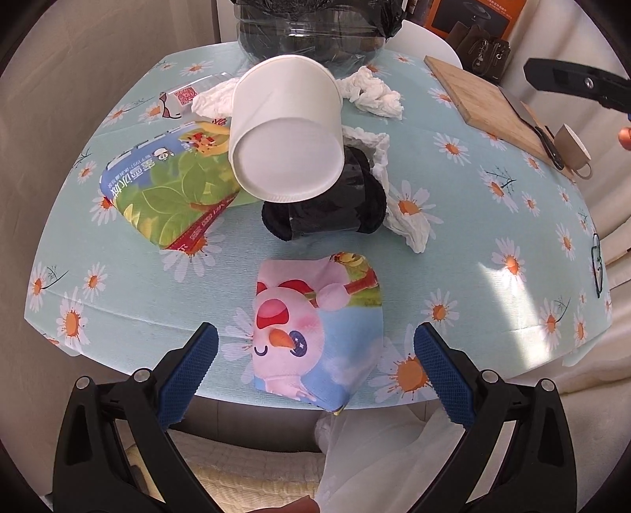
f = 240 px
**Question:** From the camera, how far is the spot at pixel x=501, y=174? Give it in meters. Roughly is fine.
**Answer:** 0.24 meters.

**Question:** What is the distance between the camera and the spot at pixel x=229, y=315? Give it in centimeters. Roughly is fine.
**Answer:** 16 centimeters.

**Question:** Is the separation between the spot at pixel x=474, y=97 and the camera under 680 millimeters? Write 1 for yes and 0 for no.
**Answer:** 1

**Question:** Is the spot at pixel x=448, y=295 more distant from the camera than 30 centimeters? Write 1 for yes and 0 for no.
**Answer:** 0

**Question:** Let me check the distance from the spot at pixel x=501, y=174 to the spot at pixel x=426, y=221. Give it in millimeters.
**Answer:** 184 millimeters.

